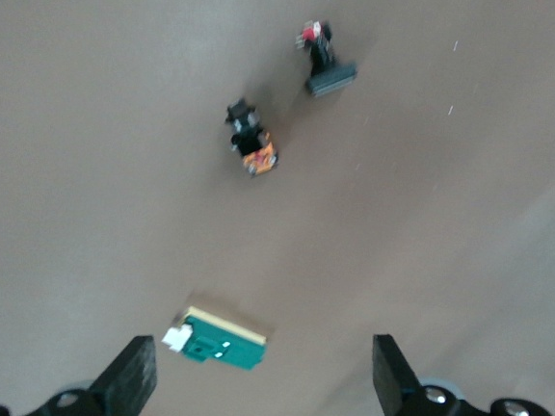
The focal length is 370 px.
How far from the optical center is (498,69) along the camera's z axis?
0.40 metres

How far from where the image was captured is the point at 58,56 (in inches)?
14.66

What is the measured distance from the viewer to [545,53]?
396mm

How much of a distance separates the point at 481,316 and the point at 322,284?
0.848 feet

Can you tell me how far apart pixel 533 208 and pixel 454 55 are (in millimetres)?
237

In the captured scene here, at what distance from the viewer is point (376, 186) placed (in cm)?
45.1

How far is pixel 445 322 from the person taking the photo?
552mm

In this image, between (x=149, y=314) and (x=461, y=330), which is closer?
(x=149, y=314)

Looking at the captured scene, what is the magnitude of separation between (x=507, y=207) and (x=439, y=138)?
144mm

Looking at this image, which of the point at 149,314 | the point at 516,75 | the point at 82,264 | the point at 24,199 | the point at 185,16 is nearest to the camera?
the point at 185,16

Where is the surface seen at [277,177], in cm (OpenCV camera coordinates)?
(0.1, -3.5, 43.9)

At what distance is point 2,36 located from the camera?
0.36m

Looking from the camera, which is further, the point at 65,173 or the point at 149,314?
the point at 149,314

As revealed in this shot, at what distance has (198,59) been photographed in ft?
1.25

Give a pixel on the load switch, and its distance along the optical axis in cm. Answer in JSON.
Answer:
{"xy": [219, 339], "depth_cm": 49.0}

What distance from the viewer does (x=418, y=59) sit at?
39.2 cm

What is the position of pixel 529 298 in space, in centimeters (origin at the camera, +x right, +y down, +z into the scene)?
(37.8, 13.5, 54.2)

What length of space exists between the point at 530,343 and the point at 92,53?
2.393 ft
